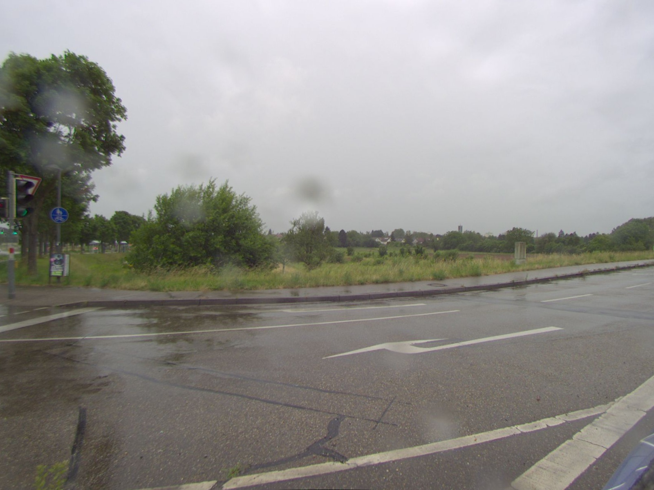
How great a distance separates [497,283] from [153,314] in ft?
39.4

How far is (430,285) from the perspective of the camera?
14.1m

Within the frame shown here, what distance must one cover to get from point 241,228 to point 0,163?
36.1ft

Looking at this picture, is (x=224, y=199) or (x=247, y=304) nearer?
(x=247, y=304)

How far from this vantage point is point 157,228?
21795 mm

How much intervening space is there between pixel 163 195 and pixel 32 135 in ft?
22.7

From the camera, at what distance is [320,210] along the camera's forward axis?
4822 cm

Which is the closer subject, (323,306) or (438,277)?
(323,306)

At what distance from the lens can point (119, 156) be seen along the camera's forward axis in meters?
19.6

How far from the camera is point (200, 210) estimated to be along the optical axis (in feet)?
69.2

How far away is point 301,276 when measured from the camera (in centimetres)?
1580

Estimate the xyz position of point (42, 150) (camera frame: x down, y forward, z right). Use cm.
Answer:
(-380, 1694, -1192)

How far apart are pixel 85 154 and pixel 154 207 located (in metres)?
5.01

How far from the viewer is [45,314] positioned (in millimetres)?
9452

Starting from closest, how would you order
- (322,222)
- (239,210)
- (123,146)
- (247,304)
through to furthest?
(247,304)
(123,146)
(239,210)
(322,222)

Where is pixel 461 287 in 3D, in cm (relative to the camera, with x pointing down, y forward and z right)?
(141, 1416, 468)

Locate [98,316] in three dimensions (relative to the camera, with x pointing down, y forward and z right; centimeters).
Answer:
(154, 917, -515)

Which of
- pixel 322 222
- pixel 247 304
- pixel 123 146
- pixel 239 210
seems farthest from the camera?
pixel 322 222

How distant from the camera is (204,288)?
44.7 feet

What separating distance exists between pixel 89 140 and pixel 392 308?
48.9 ft

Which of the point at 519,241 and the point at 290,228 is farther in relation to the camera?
the point at 290,228

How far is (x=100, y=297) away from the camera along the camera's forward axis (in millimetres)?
11449

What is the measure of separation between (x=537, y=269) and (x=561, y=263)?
13.8ft
